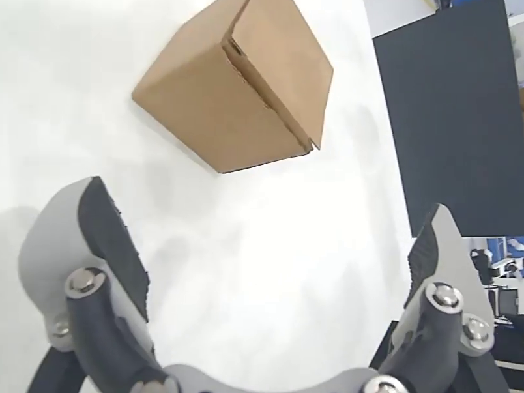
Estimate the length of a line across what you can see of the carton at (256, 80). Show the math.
Physical size ≈ 11.4 cm
Endpoints: (176, 138), (316, 38)
Size in pixels = √((316 - 176)² + (138 - 38)²) = 172 px
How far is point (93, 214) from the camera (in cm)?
9.2
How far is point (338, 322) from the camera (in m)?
0.350
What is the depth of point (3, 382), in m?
0.126
